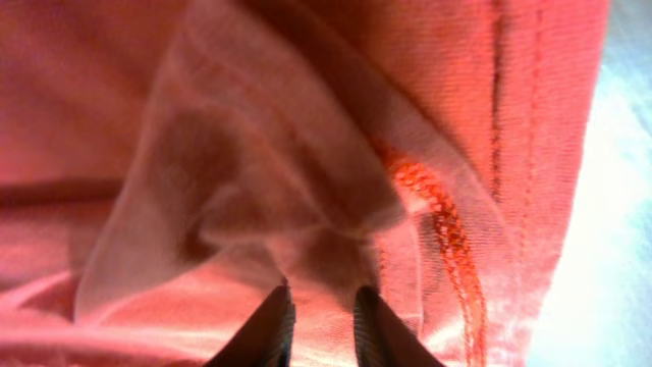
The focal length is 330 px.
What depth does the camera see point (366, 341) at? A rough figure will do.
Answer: About 3 inches
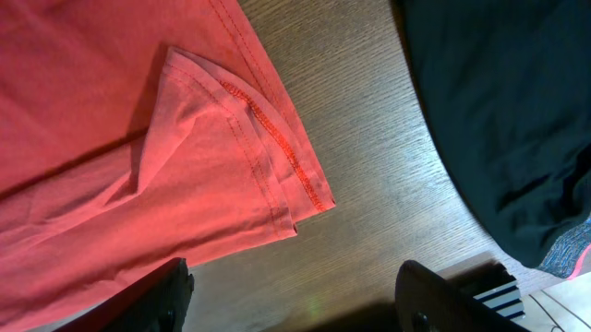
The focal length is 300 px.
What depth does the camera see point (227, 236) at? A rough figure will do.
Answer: About 10 inches
